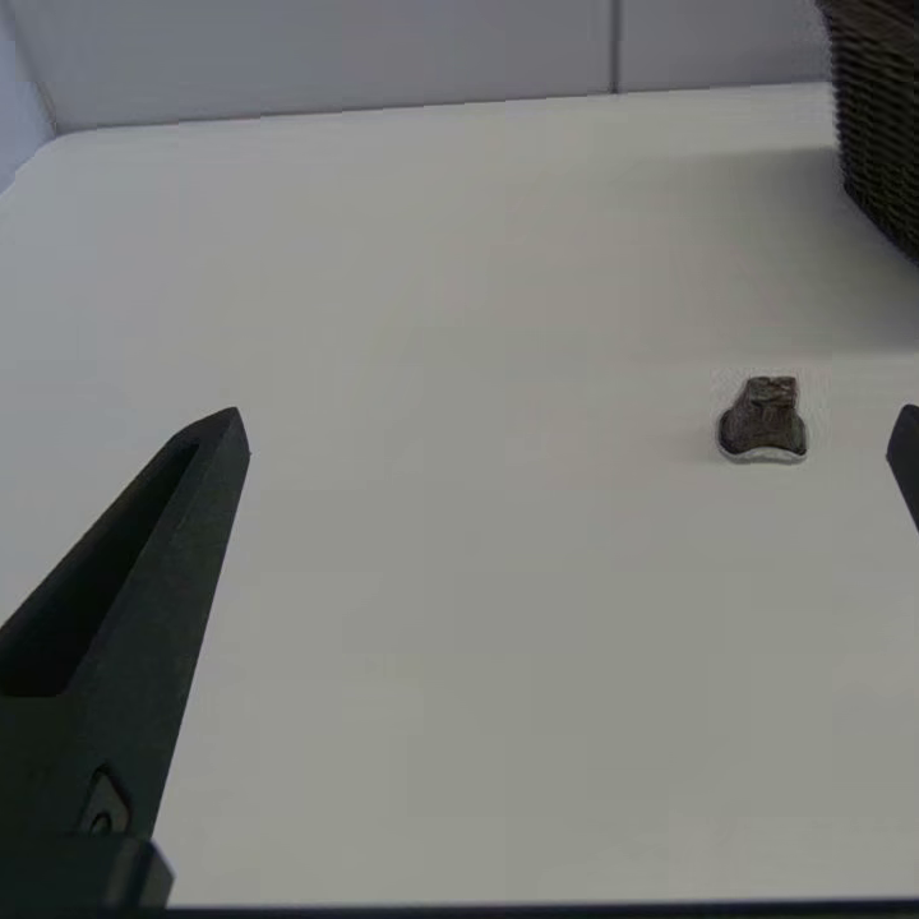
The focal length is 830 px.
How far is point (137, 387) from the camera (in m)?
0.367
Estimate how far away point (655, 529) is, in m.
0.288
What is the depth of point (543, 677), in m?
0.247
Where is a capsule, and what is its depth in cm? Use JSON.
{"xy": [762, 416], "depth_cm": 30.8}
